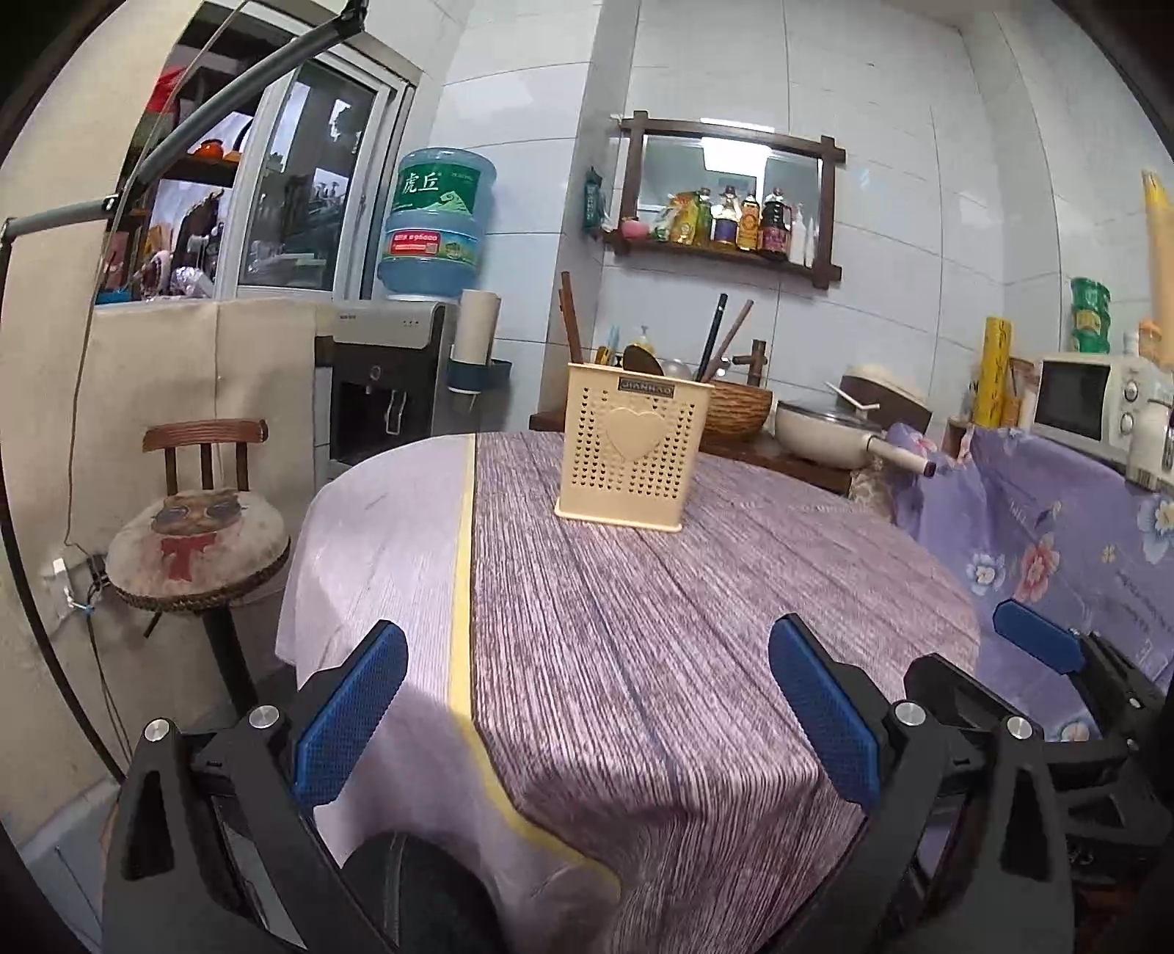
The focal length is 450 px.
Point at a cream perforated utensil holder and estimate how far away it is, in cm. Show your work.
Location: (633, 428)
Opposite edges: (565, 439), (695, 456)
Apparent size = sqrt((695 - 565)**2 + (456 - 439)**2) = 131 px
Real size ~ 12.9 cm
Distance = focal length * real size / apparent size = 450 * 12.9 / 131 = 44.3 cm
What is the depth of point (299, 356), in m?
0.881
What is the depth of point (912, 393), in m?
1.019
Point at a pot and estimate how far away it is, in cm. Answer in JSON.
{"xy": [825, 435], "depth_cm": 90.3}
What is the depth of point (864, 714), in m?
0.065
